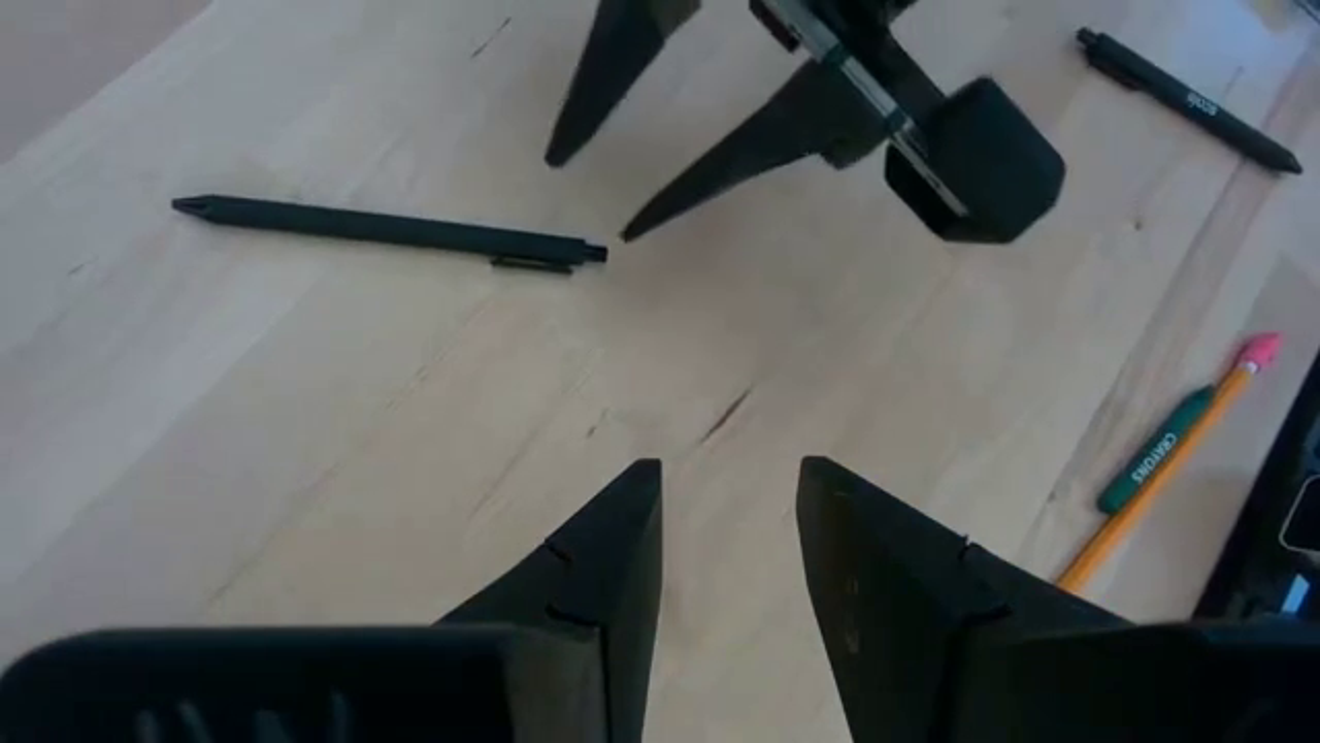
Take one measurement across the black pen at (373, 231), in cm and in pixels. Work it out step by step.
True size ≈ 14.5 cm
Edges: (173, 206), (603, 260)
Size in pixels = sqrt((603 - 173)^2 + (260 - 206)^2) = 433 px
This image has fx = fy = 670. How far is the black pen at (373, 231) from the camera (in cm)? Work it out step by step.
Depth = focal length * true size / size in pixels = 670 * 14.5 / 433 = 22.4 cm
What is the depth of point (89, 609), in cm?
20.3
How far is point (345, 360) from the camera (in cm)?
23.0
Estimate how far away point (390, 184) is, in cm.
24.2
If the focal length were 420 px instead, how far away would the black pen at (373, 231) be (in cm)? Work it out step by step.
Depth = focal length * true size / size in pixels = 420 * 14.5 / 433 = 14.1 cm
